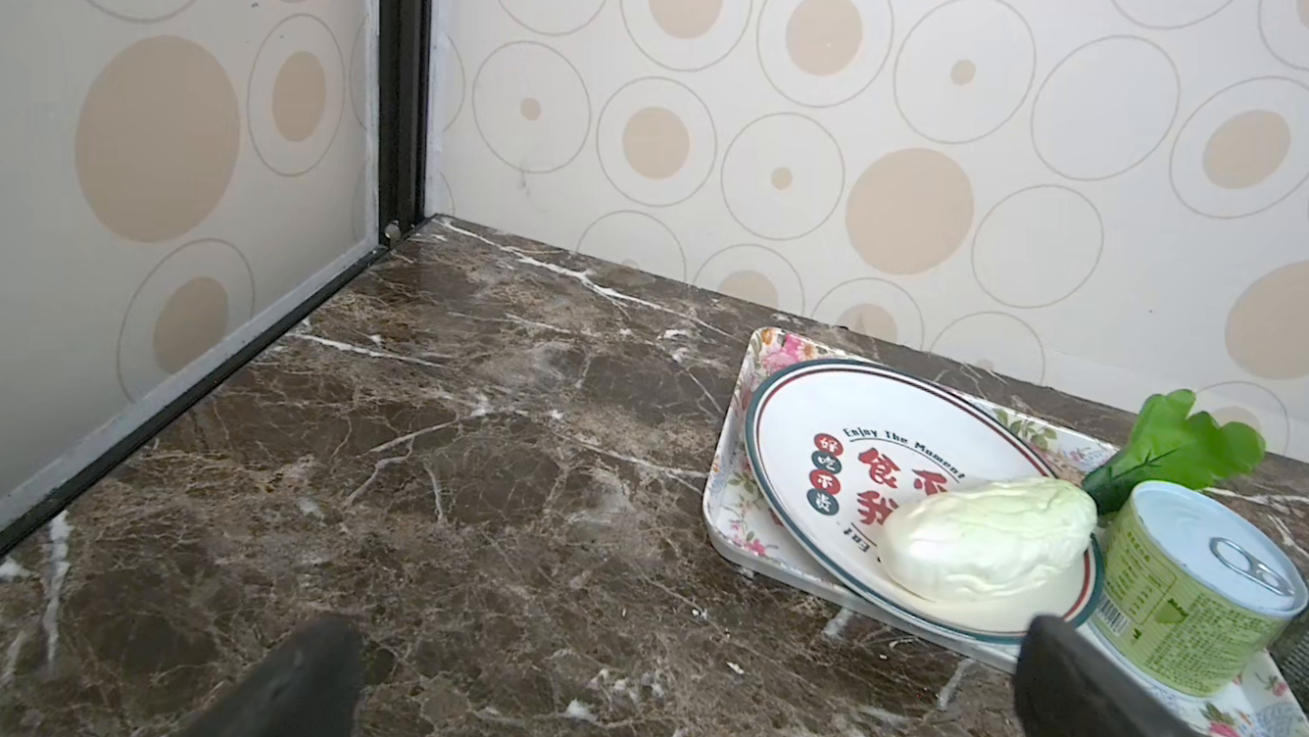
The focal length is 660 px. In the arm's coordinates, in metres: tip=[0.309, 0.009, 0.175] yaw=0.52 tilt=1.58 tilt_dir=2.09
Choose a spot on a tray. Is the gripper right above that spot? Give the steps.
Tray: at (723, 518)
Spot straight below the gripper: below the picture
Gap right in the picture ≈ 0.066 m
Gap up in the picture ≈ 0.193 m
Picture right, in the arm's axes = (cos(yaw), sin(yaw)) = (cos(0.52), sin(0.52)) = (0.868, 0.497)
Picture up, in the arm's axes = (-sin(yaw), cos(yaw)) = (-0.497, 0.868)
Move = gap right × picture right + gap up × picture up = 0.066 × (0.868, 0.497) + 0.193 × (-0.497, 0.868) = (-0.039, 0.200) m
Goal = tip + move = (0.309, 0.009) + (-0.039, 0.200) = (0.270, 0.209) m
Length of the move = √((-0.039)² + 0.200²) = 0.204 m
Lined up (within 0.02 m)? 0.204 ≥ 0.02, so no
